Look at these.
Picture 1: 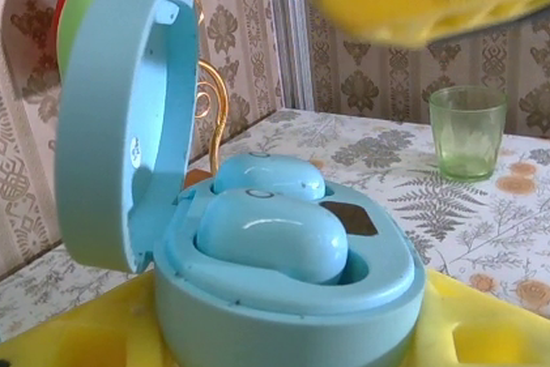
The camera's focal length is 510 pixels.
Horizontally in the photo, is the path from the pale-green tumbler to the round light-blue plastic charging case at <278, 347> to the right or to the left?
Left
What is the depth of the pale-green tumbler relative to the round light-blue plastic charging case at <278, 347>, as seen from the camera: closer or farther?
Farther
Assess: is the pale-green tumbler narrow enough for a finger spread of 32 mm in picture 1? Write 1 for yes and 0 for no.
0
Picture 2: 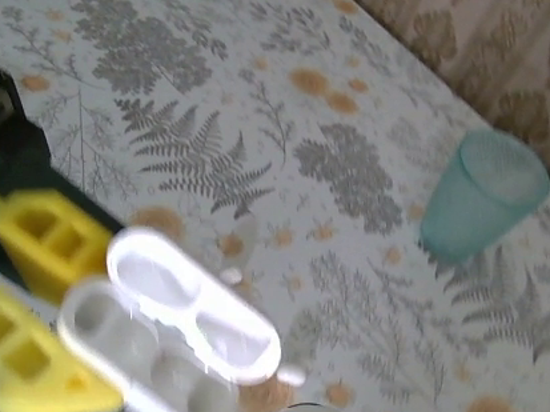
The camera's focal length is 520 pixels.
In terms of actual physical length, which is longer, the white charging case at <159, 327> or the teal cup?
The teal cup
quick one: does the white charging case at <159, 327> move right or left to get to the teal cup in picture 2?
Right
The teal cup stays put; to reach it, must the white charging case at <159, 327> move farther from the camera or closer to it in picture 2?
Farther
